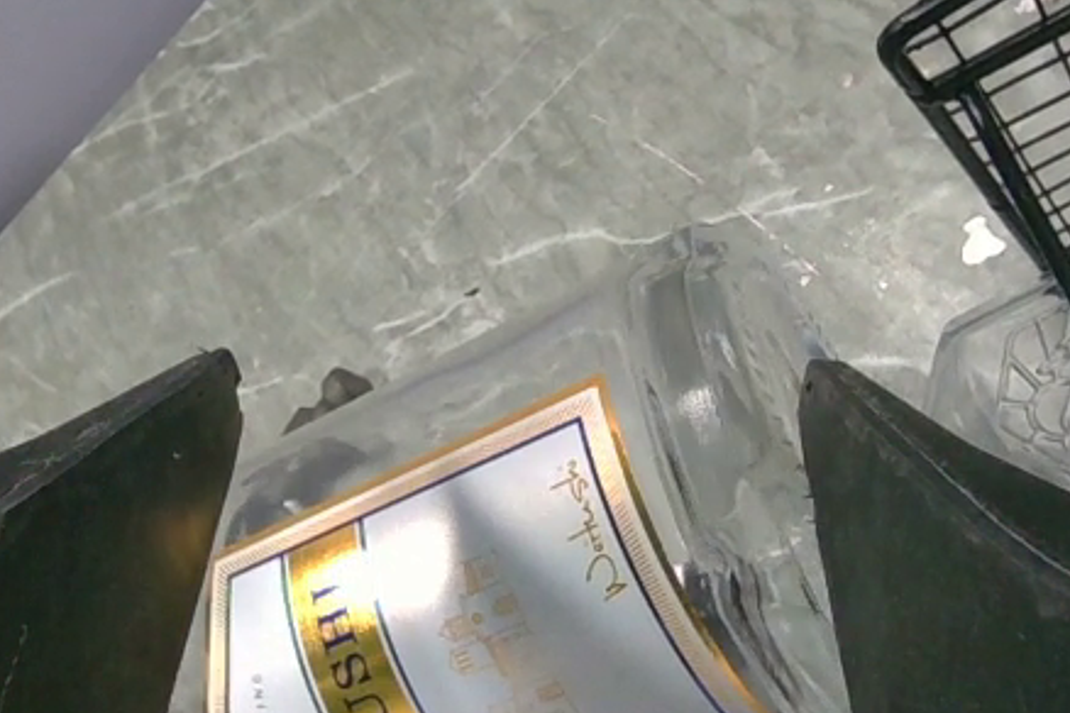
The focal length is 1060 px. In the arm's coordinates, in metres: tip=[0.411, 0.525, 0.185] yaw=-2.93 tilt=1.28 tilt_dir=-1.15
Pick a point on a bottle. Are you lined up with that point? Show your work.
Bottle: at (514, 628)
Where the gripper would land if it went straight down: (540, 388)
Error right in the picture ≈ -0.008 m
Error up in the picture ≈ -0.033 m
Picture right, in the arm's axes = (cos(yaw), sin(yaw)) = (cos(-2.93), sin(-2.93)) = (-0.978, -0.210)
Picture up, in the arm's axes = (-sin(yaw), cos(yaw)) = (0.210, -0.978)
Move = error right * picture right + error up * picture up = -0.008 * (-0.978, -0.210) + (-0.033) * (0.210, -0.978) = (0.001, 0.034) m
Goal = tip + move = (0.411, 0.525) + (0.001, 0.034) = (0.412, 0.559) m
Distance to move = sqrt(0.001^2 + 0.034^2) = 0.034 m
Lined up (within 0.02 m)? 0.034 >= 0.02, so no
